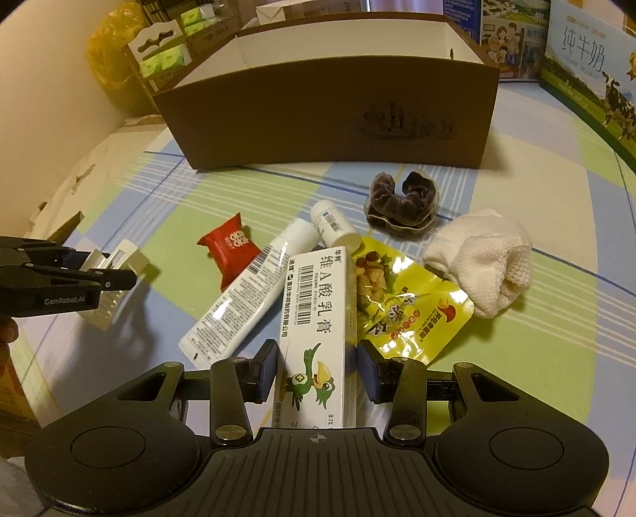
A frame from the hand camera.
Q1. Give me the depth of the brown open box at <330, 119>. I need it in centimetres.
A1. Roughly 25.1 cm.

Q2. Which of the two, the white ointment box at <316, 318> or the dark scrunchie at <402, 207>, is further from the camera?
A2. The dark scrunchie.

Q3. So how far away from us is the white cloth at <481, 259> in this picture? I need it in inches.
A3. Roughly 6.3 in.

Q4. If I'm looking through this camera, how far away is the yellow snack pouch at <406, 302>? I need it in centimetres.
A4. Roughly 18.9 cm.

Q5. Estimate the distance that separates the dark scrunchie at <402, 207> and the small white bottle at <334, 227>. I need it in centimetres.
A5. Roughly 5.5 cm.

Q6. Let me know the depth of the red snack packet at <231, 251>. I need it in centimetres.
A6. Roughly 23.0 cm.

